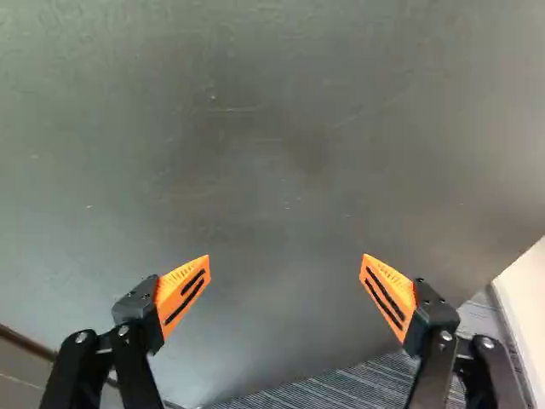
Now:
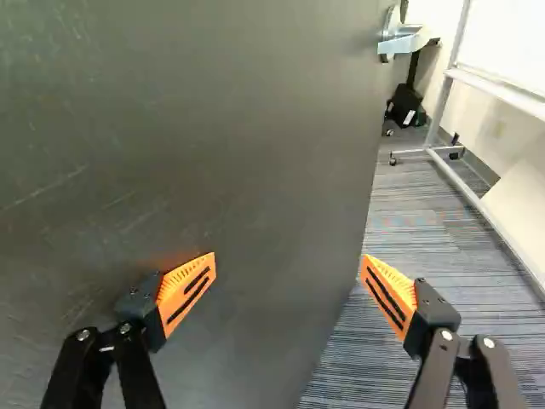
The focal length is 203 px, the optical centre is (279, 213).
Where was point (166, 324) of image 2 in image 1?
on the gripper
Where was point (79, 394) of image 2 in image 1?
on the gripper
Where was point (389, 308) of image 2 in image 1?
on the gripper
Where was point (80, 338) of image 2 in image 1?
on the gripper
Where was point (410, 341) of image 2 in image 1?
on the gripper
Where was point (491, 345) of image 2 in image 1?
on the gripper
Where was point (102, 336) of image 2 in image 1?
on the gripper
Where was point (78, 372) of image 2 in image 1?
on the gripper
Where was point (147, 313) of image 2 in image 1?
on the gripper
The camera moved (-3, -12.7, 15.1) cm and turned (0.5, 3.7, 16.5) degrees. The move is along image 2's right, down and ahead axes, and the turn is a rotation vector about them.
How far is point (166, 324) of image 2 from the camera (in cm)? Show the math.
In image 1: it moves with the camera, so can't triangulate
Estimated depth ≈ 12.3 cm
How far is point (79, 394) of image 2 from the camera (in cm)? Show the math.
In image 1: it moves with the camera, so can't triangulate
Estimated depth ≈ 7.8 cm
